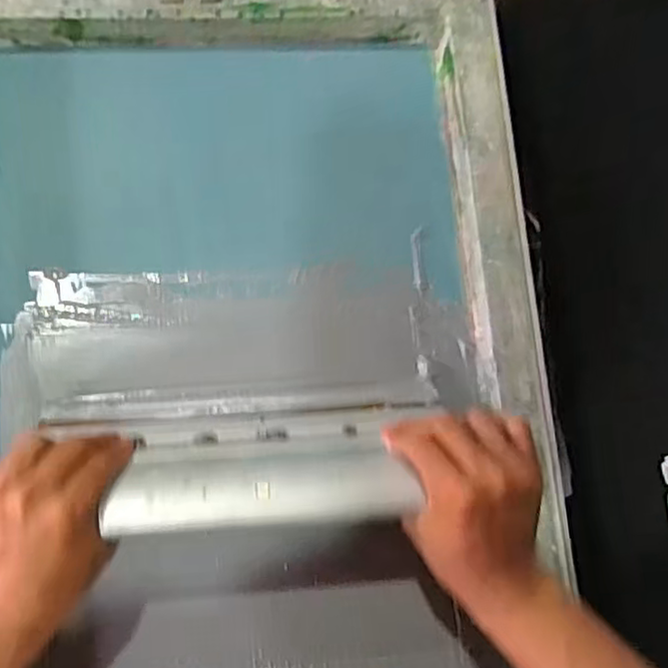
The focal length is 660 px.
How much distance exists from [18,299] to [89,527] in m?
0.215

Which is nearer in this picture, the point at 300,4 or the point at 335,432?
the point at 335,432

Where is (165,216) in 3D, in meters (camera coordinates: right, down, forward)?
(-0.136, -0.088, 0.535)

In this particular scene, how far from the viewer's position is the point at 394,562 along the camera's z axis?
48.2cm

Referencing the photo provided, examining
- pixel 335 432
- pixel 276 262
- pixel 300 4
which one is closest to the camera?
pixel 335 432

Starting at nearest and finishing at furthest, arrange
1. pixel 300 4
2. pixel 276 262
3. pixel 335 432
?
1. pixel 335 432
2. pixel 276 262
3. pixel 300 4

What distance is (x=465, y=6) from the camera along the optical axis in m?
0.647

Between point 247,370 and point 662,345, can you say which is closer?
point 247,370

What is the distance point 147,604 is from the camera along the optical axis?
16.91 inches

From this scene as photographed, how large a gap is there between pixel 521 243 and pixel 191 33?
31.8 cm

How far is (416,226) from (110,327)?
0.863ft

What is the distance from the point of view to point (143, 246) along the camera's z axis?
20.70 inches

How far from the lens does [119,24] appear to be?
0.573m

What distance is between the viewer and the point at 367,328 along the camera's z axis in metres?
0.544

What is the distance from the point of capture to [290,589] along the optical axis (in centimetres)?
45.9

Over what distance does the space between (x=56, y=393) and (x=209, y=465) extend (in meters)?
0.146

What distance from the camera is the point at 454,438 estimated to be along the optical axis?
0.424 m

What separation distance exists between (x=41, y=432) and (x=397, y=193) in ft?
1.147

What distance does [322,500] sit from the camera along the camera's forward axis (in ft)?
1.349

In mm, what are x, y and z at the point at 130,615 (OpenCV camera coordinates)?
(-145, 200, 425)

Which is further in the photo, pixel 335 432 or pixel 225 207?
pixel 225 207

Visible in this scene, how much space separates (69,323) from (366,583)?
0.989 ft

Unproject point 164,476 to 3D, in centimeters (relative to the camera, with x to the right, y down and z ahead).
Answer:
(-11.0, 9.2, 40.4)
